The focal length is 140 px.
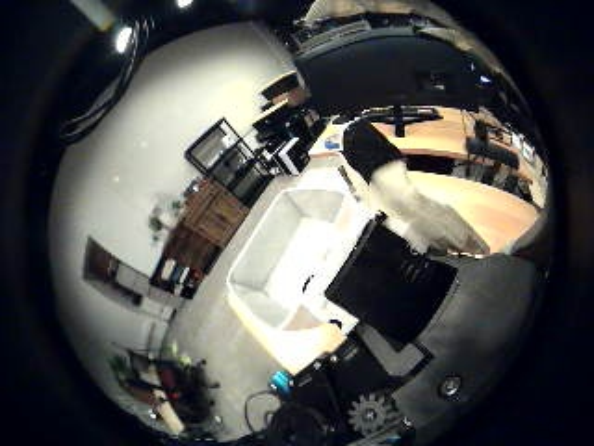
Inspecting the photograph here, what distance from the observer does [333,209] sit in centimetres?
41.3

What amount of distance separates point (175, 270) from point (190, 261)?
30.7cm

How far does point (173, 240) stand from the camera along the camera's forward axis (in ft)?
5.501

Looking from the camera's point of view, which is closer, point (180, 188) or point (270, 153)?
point (180, 188)

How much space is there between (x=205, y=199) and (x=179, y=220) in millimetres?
528

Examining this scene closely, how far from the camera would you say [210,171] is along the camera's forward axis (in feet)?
6.417

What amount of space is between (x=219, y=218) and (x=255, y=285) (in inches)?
78.86

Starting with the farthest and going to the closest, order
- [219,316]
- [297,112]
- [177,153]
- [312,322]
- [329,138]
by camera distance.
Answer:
[297,112], [177,153], [219,316], [329,138], [312,322]

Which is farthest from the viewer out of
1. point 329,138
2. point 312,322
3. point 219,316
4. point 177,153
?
point 177,153

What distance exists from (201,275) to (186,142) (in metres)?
2.339

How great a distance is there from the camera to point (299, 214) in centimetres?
54.2

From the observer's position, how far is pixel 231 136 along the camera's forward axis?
7.765 ft

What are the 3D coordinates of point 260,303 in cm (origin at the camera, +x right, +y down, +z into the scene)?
(-9.1, 22.4, 33.1)

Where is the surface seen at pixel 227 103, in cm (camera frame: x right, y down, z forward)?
(-134.4, -229.1, 208.2)

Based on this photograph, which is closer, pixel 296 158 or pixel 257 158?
pixel 296 158

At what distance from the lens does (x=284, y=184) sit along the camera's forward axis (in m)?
2.414

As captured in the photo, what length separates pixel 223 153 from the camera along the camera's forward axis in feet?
6.728

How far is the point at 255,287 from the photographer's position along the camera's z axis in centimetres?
43.7

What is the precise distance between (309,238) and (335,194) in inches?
7.66

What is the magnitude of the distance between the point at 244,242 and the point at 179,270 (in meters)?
1.226

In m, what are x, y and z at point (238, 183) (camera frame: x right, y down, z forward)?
(-0.978, -0.619, 2.279)

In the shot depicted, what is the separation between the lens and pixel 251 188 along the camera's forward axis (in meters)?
2.862

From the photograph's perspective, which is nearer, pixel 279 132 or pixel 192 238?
pixel 192 238
